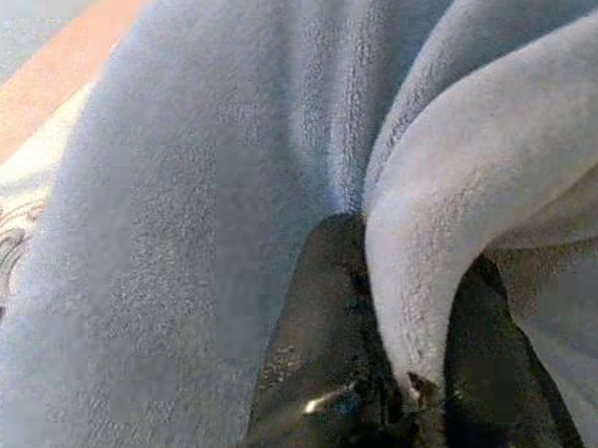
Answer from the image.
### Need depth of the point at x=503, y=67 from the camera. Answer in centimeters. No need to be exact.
7 cm.

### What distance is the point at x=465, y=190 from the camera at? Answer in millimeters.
64 mm.

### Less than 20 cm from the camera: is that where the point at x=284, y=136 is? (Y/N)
Y.

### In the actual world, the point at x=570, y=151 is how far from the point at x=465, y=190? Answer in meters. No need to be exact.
0.02 m.

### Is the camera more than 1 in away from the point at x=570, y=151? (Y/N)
Y.

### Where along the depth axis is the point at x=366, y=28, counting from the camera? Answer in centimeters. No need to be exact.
9 cm.

